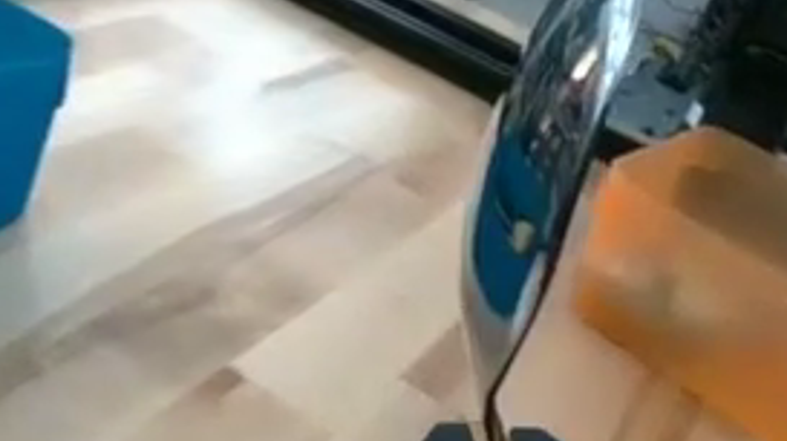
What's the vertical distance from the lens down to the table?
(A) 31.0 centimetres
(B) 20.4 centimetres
B
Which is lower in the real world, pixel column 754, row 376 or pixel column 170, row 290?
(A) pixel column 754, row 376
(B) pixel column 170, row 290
B
